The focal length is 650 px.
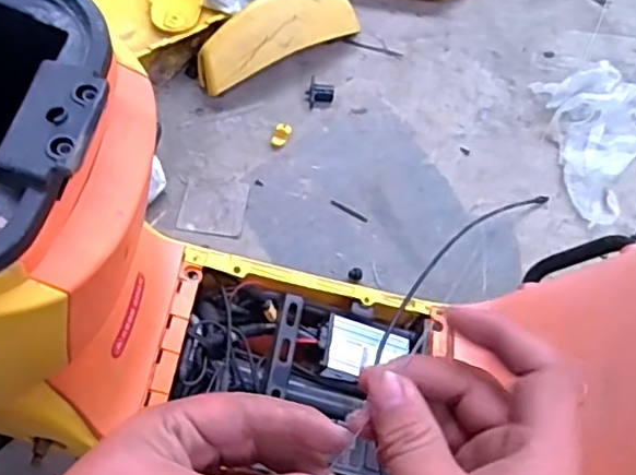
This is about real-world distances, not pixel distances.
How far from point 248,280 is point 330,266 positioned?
0.240 m

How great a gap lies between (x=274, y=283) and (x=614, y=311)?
343 mm

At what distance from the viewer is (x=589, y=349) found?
2.027 feet

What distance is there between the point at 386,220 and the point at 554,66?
0.465 metres

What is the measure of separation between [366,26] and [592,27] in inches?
16.81

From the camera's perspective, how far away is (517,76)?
3.836 ft

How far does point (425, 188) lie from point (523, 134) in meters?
0.210

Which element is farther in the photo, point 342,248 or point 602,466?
point 342,248

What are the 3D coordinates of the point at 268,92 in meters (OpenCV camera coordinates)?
(-0.085, -0.246, 1.099)

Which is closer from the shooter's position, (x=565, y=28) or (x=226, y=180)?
(x=226, y=180)

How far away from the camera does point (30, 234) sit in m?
0.340

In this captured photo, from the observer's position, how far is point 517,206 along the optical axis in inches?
41.21

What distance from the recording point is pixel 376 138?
108.3 centimetres

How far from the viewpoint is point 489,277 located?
96.9cm

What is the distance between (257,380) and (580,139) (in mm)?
713

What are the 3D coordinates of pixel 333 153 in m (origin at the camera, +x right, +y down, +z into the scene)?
(0.024, -0.136, 1.056)

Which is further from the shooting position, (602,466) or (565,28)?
(565,28)

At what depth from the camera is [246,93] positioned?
3.586 feet

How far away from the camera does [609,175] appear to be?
41.87 inches

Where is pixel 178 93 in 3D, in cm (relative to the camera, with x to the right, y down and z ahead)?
(-23.3, -24.1, 107.3)

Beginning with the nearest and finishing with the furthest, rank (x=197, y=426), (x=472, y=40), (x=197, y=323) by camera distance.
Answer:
(x=197, y=426)
(x=197, y=323)
(x=472, y=40)

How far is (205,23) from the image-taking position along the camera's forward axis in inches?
42.10

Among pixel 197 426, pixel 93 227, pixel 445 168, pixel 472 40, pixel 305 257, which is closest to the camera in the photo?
pixel 197 426
